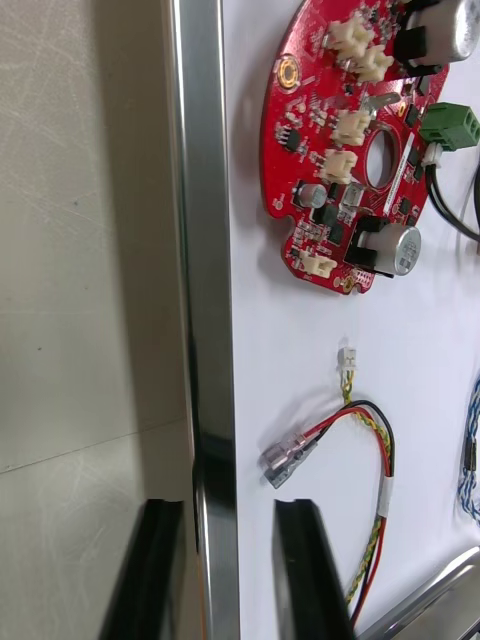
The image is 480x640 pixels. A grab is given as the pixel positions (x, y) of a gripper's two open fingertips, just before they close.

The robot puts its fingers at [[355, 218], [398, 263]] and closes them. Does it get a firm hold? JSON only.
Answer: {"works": true}

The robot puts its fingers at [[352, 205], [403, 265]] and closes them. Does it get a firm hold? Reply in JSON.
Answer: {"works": true}

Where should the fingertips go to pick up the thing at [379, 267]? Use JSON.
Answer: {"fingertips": [[362, 301], [390, 183]]}

